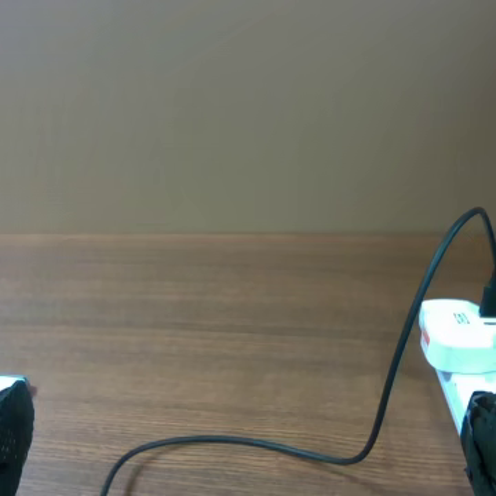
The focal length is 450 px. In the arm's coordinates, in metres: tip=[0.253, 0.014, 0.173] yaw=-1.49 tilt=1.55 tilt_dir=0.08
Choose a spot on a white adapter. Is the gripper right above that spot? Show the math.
White adapter: pixel (471, 331)
Spot straight below the gripper: below the image
Error right in the image ≈ 0.158 m
Error up in the image ≈ 0.199 m
Image right, in the arm's axes = (cos(yaw), sin(yaw)) = (cos(-1.49), sin(-1.49)) = (0.081, -0.997)
Image up, in the arm's axes = (-sin(yaw), cos(yaw)) = (0.997, 0.081)
Move = error right × image right + error up × image up = 0.158 × (0.081, -0.997) + 0.199 × (0.997, 0.081) = (0.211, -0.141) m
Goal = tip + move = (0.253, 0.014) + (0.211, -0.141) = (0.464, -0.127) m
Distance to move = √(0.211² + (-0.141)²) = 0.254 m
Lined up (within 0.02 m)? 0.254 ≥ 0.02, so no
